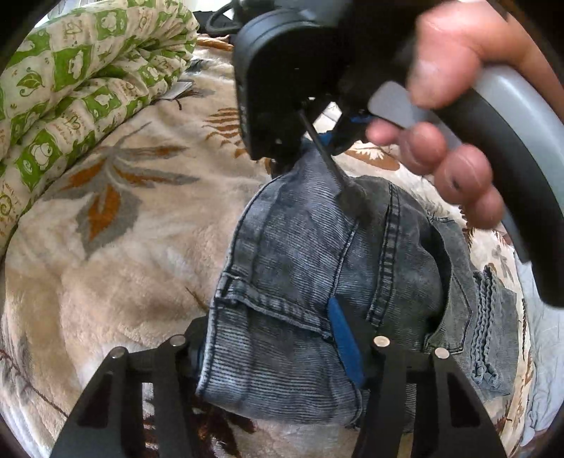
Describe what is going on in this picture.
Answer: A dark denim garment lies folded on a cream blanket printed with brown and grey leaves. A person's hand holds a black and grey device above it, while the black fingers of the camera's own gripper reach in from the bottom. The garment seems to be in the middle of being handled or folded.
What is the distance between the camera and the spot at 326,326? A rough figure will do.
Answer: 101 millimeters.
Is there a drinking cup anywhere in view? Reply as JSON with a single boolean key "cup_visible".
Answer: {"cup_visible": false}
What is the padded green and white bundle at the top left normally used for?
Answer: Keeping warm in bed
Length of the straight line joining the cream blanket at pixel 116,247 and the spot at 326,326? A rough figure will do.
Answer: 132 millimeters.
